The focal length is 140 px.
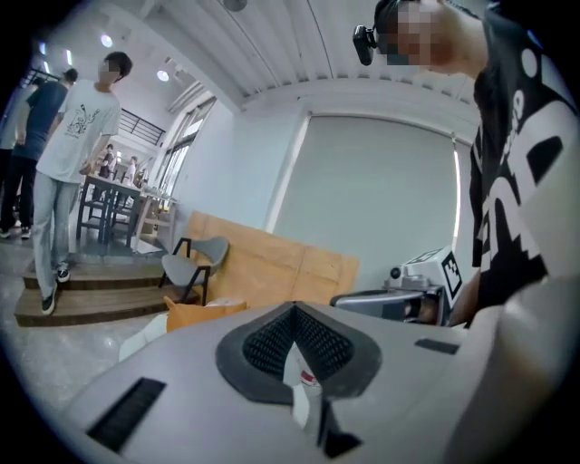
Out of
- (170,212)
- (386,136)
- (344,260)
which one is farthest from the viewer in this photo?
(170,212)

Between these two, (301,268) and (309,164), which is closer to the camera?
(301,268)

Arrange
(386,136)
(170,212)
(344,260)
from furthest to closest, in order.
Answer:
1. (170,212)
2. (386,136)
3. (344,260)

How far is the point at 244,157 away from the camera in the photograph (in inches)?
55.44

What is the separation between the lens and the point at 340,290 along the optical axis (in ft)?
2.993

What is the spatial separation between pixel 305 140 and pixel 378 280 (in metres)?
1.594

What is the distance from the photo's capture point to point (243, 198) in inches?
52.41

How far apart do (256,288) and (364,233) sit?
3.415 ft

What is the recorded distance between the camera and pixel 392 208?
103.5 cm

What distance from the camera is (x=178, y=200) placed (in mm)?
1808

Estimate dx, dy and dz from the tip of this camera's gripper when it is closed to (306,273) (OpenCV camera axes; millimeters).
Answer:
(99, 228, 899)

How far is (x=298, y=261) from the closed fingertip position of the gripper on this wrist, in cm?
94.0

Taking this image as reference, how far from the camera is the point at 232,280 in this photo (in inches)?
47.58

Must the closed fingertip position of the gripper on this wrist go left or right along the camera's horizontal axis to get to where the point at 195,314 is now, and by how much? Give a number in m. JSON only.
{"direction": "left", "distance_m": 0.393}

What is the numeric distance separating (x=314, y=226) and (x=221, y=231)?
0.934m

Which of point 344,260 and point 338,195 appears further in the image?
point 338,195

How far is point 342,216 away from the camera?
3.833 feet

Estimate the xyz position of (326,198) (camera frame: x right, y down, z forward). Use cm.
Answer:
(31.6, -35.2, 122.7)

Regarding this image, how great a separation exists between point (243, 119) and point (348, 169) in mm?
1632

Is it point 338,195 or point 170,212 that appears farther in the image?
point 170,212

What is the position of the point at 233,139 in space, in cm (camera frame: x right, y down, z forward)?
(-79.2, -129.8, 153.2)

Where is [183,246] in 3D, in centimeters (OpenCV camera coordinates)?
(-116.4, 11.8, 124.0)

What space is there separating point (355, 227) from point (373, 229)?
15.8 cm

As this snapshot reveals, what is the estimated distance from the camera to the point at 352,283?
2.933 ft

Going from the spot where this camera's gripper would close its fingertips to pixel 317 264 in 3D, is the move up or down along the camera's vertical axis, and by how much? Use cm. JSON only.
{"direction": "down", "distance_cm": 15.6}

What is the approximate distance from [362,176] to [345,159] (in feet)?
0.778

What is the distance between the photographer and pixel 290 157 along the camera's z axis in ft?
4.256
